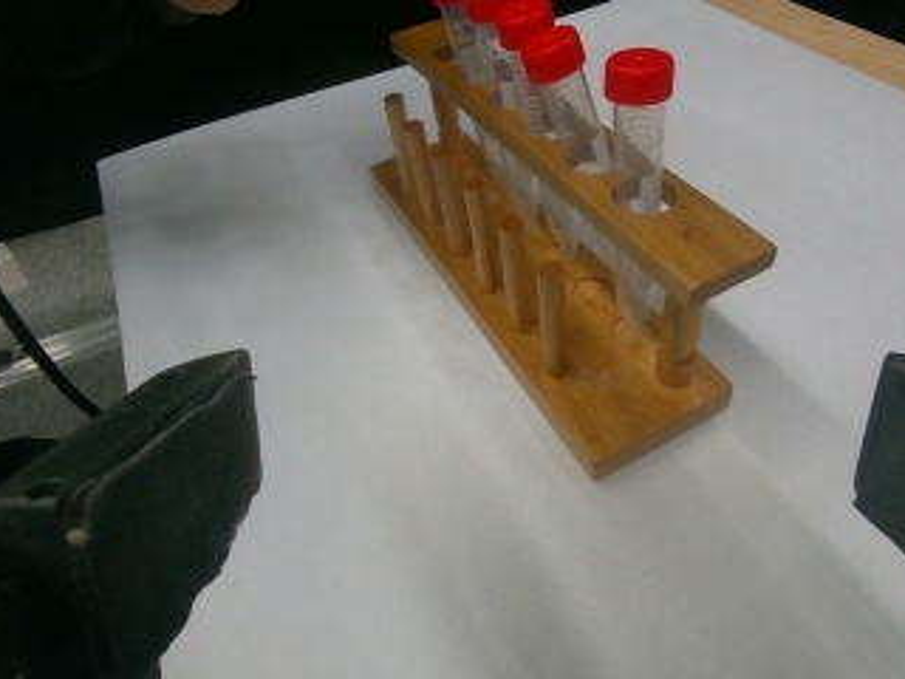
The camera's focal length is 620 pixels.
- Suppose someone pokes the wooden rack at column 626, row 389 so it slides left in the picture; does it go toward the centre or away from the centre of the frame?
- toward the centre
- Is the right half of the image free of the part of the wooden rack at column 626, row 389?
- no
- To set a sponge in the opposite half of the image from the red cap at column 637, row 74, should the robot put it in the right or left half?
- left
